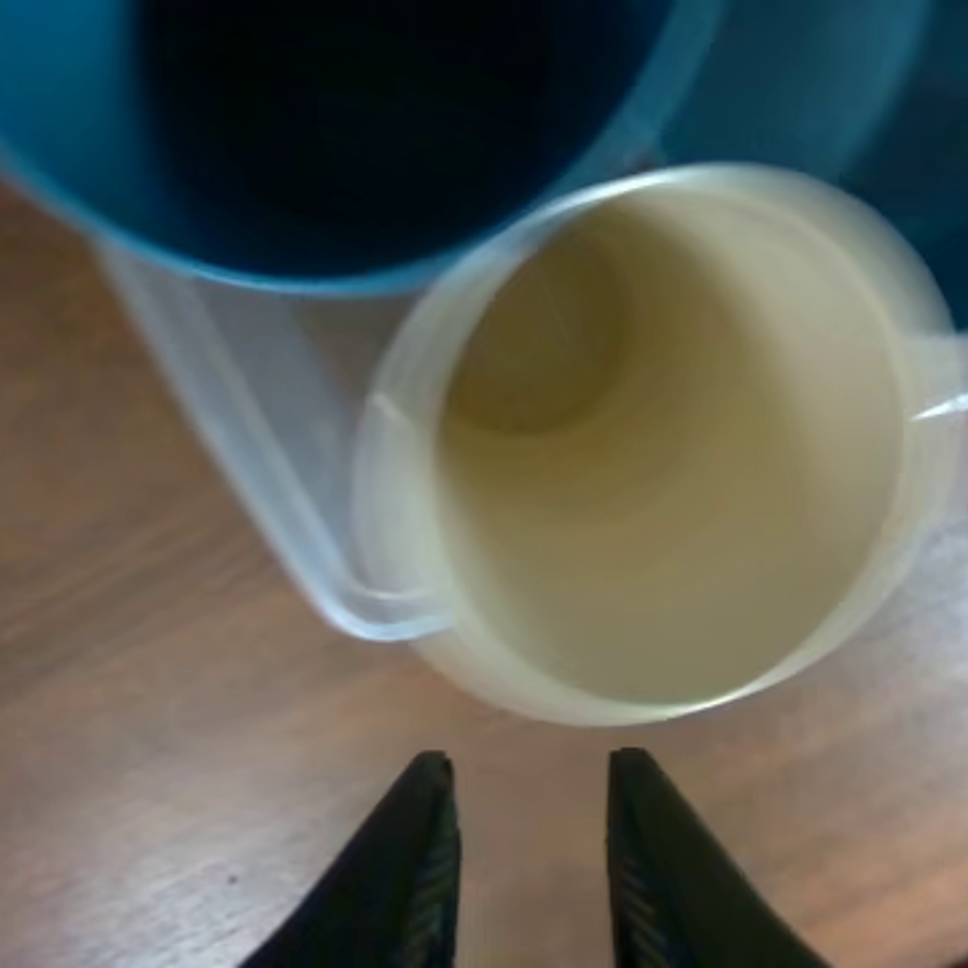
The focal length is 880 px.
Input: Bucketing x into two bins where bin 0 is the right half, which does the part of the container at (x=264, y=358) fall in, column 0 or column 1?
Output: Column 1.
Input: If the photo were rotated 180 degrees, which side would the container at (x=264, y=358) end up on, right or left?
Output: Right.
